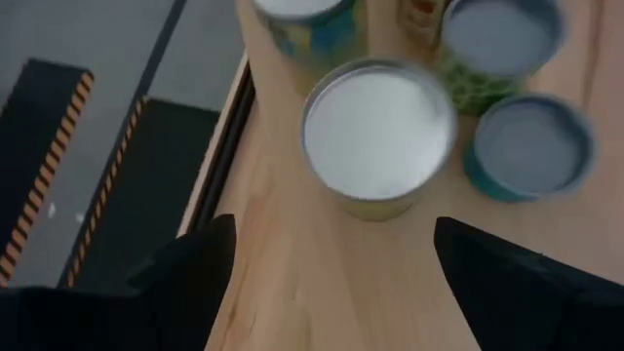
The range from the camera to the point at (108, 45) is 1.7 metres.
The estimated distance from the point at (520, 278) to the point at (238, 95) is 0.4 metres.
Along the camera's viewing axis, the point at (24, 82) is 1.7 metres out.
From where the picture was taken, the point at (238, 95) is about 0.4 metres away.
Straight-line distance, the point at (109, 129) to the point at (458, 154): 1.7 metres.
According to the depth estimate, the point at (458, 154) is 0.2 metres from the camera.
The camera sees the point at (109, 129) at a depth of 1.5 metres.
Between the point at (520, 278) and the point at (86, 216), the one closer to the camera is the point at (520, 278).
